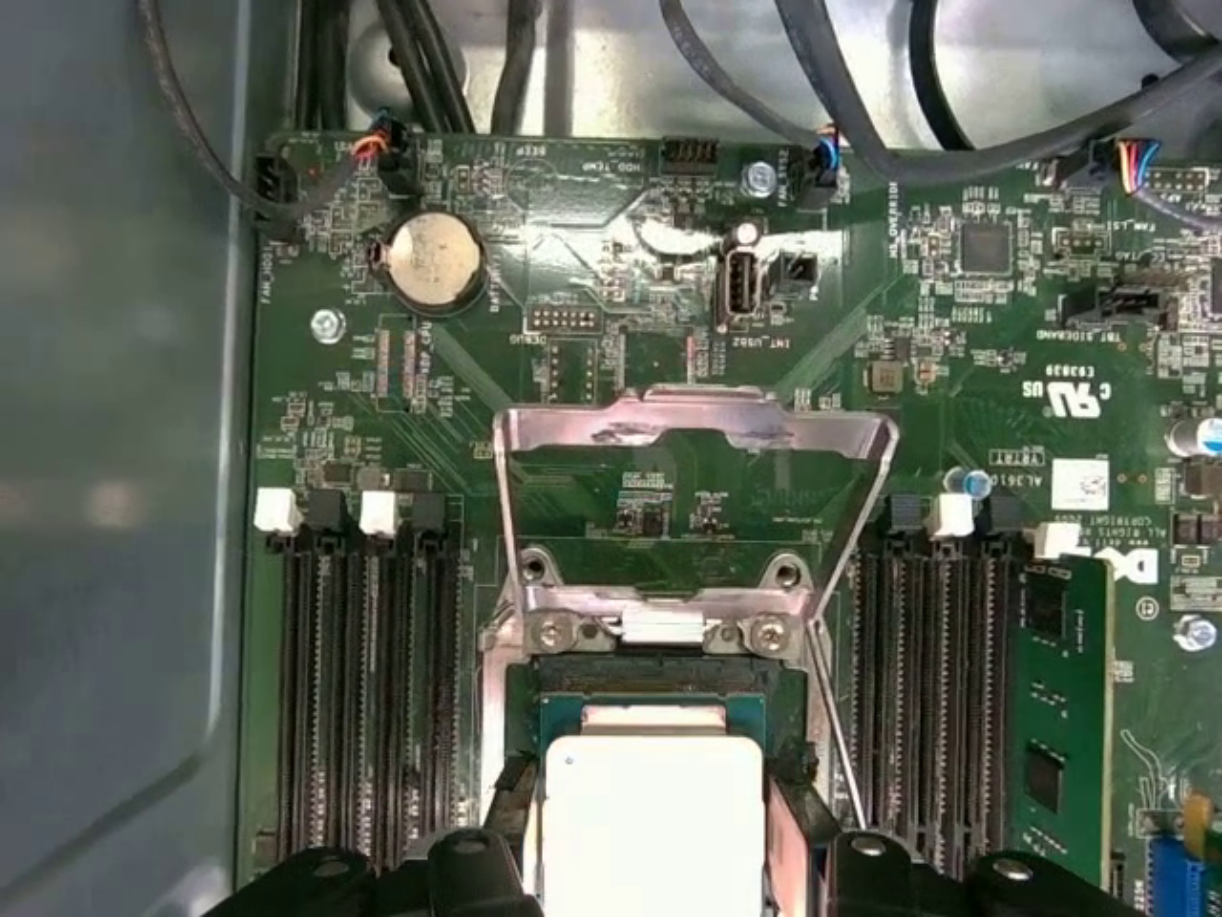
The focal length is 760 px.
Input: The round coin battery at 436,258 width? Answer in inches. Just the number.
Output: 0.9
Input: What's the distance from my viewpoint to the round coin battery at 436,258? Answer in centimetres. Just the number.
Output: 16.1
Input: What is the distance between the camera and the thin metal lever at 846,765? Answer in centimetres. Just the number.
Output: 16.5
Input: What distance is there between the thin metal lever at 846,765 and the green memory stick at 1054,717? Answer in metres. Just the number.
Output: 0.043
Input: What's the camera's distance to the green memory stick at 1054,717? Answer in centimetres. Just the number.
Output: 14.8
